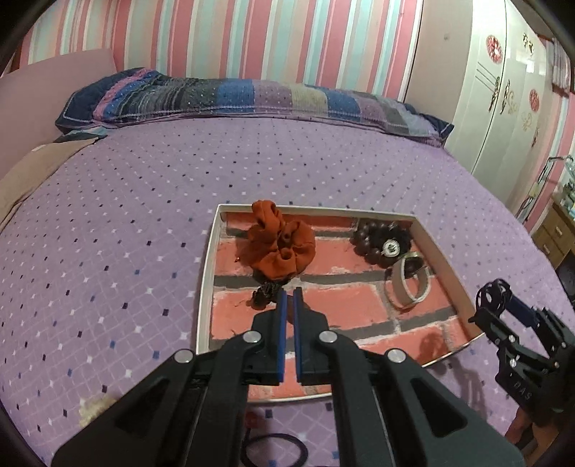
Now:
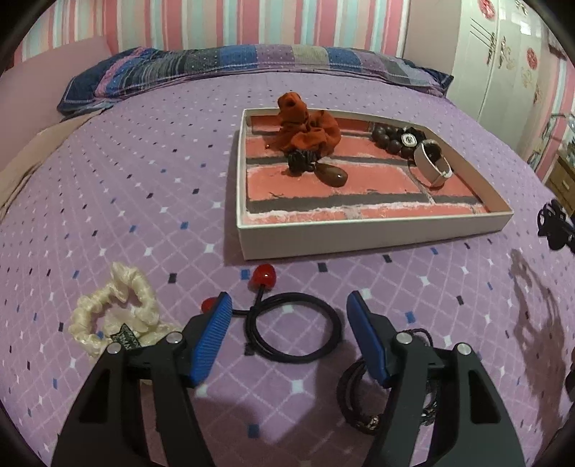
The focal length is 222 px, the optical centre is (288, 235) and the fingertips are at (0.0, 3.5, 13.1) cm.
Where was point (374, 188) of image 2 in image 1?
[337, 324]
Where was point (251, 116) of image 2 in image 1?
[226, 212]
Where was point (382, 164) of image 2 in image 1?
[355, 283]
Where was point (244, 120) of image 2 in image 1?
[218, 217]
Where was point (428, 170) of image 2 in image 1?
[401, 292]
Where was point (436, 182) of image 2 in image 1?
[407, 305]
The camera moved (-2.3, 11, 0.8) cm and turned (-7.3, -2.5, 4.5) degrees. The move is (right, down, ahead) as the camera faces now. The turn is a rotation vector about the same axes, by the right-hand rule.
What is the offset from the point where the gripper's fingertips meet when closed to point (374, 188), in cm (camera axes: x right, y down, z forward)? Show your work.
In image 1: (337, 324)
Lens distortion: too large to triangulate
Estimated depth: about 21.9 cm
Right of the camera: about 9.1 cm
Down from the camera: about -5.0 cm
Offset = (right, down, depth) - fingertips = (9.1, -5.0, 21.9) - (0.0, 3.5, 13.1) = (9.1, -8.5, 8.8) cm
Between the fingers? no
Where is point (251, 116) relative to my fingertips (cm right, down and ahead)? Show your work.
In image 1: (226, 212)
Lens distortion: too large to triangulate
Estimated depth: about 28.7 cm
Right of the camera: about -5.3 cm
Down from the camera: about -17.4 cm
Offset = (right, down, depth) - fingertips = (-5.3, -17.4, 28.7) - (0.0, 3.5, 13.1) = (-5.3, -20.9, 15.6) cm
Between the fingers? no
